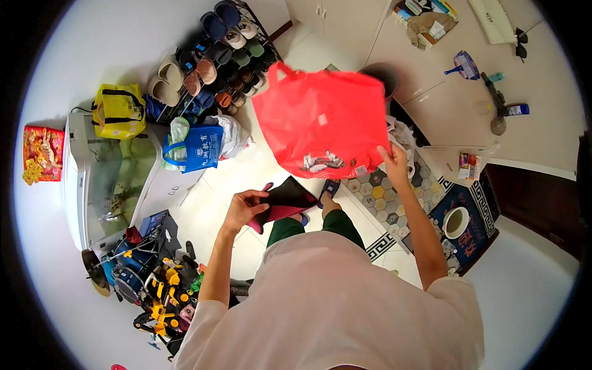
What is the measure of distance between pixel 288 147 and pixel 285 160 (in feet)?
0.161

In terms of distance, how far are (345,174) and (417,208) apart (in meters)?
0.205

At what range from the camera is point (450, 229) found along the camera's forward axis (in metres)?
1.188

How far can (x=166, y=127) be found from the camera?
0.852m

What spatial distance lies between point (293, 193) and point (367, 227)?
1077mm

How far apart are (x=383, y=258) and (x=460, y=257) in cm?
87.2

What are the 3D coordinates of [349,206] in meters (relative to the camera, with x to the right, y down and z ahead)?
(0.349, 0.203, 1.411)

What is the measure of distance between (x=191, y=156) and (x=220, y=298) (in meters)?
0.870

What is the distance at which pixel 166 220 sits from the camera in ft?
5.596

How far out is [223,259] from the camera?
37.3cm

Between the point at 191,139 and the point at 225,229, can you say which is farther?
the point at 191,139

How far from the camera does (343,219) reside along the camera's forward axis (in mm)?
733

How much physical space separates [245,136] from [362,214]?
3.576ft

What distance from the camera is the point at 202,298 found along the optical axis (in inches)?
12.55

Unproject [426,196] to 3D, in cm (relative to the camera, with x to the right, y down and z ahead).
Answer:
(101.3, 13.9, 132.2)

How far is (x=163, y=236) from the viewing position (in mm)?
1693

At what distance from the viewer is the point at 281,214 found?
55.8 centimetres

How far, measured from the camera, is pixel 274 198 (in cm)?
56.3

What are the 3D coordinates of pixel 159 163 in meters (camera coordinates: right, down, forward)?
(-0.818, -0.090, 0.848)
